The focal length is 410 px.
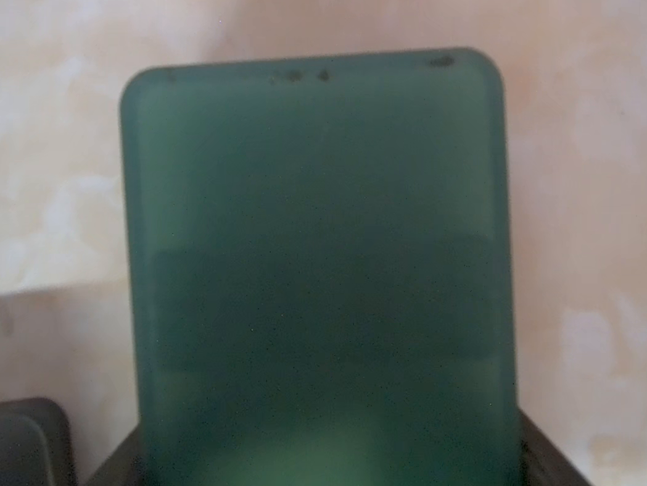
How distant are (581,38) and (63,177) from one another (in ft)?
0.416

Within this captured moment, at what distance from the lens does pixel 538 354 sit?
101 millimetres

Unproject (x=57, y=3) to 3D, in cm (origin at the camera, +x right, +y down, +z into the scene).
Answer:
(-6.3, -5.3, 9.4)

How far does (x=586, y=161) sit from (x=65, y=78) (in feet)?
0.410

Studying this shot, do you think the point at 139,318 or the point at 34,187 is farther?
the point at 34,187

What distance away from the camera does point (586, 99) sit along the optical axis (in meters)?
0.096

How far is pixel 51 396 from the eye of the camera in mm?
102

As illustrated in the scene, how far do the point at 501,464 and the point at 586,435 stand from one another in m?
0.045

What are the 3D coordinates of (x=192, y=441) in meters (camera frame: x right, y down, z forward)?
(-0.022, 0.031, 0.073)

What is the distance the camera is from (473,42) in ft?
0.311

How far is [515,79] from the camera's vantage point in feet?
0.314

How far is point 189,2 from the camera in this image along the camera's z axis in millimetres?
94

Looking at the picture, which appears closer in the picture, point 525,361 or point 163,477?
point 163,477

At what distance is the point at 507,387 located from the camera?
0.236 feet

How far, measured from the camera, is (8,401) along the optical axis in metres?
0.102

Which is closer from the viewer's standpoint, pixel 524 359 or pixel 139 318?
pixel 139 318

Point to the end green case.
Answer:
(318,224)
